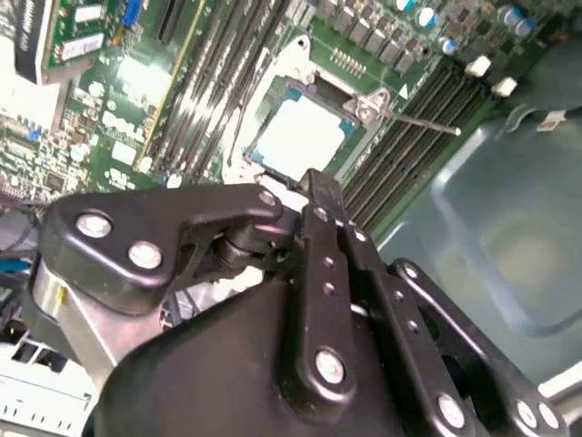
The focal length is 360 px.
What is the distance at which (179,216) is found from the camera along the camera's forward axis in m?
0.086

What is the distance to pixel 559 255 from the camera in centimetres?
14.6

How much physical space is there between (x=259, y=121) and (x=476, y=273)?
14.7cm

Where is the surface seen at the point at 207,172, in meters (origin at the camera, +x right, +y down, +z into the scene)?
(-0.055, -0.030, 0.242)

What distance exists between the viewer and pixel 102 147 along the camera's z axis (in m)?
0.234

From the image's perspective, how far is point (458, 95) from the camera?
209 millimetres

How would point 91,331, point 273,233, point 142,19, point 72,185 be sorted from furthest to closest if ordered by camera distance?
point 72,185 → point 142,19 → point 273,233 → point 91,331

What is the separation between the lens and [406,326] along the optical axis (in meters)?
0.083

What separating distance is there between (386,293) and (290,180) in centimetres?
15.7

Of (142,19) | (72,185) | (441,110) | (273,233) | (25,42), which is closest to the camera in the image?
(273,233)

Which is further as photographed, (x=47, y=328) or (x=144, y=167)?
(x=144, y=167)

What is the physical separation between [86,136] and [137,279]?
204mm

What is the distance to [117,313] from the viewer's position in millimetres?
68

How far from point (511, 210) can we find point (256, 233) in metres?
0.140

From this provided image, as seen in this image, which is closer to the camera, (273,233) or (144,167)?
(273,233)

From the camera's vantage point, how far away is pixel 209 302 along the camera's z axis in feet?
1.083

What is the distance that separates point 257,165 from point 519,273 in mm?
156

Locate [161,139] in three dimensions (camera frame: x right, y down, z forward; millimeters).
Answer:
(-80, -48, 225)

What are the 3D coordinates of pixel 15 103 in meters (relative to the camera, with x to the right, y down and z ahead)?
(-0.162, -0.067, 0.211)

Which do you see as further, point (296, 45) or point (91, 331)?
point (296, 45)

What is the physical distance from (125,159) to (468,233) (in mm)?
216

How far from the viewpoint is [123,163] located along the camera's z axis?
9.48 inches

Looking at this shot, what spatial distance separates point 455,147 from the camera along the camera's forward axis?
0.230 m
